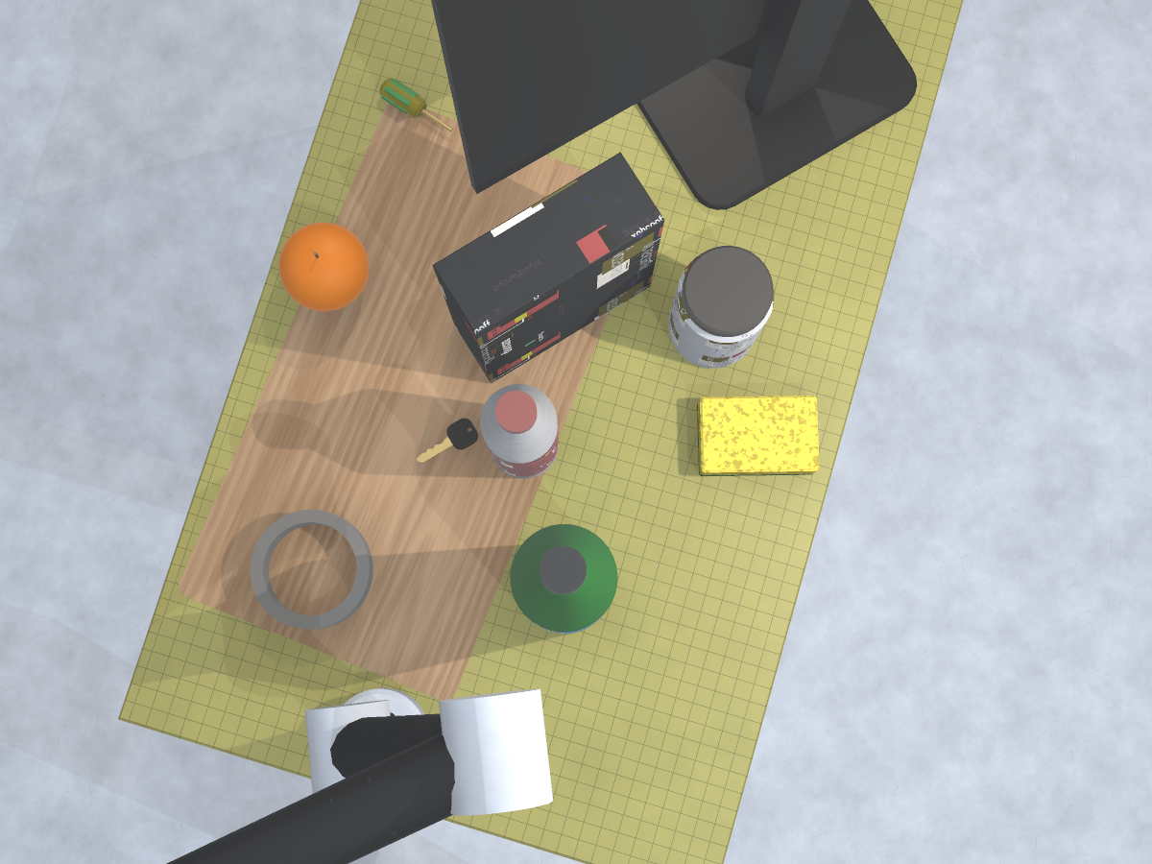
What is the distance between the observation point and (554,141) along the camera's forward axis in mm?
1137

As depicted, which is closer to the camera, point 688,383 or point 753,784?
point 688,383

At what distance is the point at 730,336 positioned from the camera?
45.37 inches

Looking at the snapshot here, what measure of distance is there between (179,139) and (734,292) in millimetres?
1322

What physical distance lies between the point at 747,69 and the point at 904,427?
96.9 centimetres

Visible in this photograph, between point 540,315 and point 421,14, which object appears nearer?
point 540,315

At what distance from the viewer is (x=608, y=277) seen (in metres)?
1.15

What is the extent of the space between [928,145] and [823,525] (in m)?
0.58

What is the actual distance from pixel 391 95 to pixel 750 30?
0.32 m

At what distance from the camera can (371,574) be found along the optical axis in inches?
48.72

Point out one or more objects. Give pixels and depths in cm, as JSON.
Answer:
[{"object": "bottle", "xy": [520, 430], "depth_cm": 108.4}]

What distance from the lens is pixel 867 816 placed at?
2086 millimetres

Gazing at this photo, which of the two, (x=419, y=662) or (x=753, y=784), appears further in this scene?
(x=753, y=784)

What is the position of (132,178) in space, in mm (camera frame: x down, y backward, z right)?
(-372, -2210, -648)

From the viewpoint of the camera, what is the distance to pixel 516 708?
2.772 feet

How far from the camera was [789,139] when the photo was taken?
129.3cm

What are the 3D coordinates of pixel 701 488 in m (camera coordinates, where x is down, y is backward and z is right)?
(0.047, -1.261, 0.105)

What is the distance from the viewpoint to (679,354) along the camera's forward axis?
1.28 m
